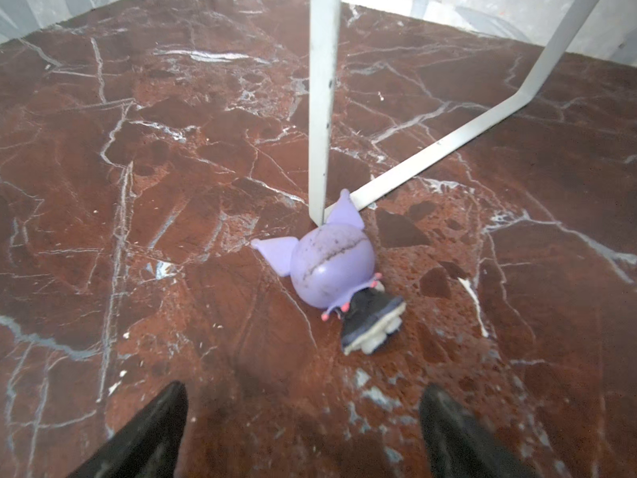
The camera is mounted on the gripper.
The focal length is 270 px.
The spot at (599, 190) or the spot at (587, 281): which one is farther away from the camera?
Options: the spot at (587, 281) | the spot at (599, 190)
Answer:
the spot at (599, 190)
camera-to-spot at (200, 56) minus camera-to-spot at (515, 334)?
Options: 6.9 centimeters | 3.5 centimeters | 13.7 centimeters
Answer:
13.7 centimeters
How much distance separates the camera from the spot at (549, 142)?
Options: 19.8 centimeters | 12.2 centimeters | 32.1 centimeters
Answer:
19.8 centimeters
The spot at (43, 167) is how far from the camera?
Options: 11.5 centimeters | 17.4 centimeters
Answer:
17.4 centimeters
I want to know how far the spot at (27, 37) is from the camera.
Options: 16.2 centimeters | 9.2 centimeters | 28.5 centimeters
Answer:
28.5 centimeters
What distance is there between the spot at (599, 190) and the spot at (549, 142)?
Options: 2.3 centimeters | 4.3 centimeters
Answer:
4.3 centimeters
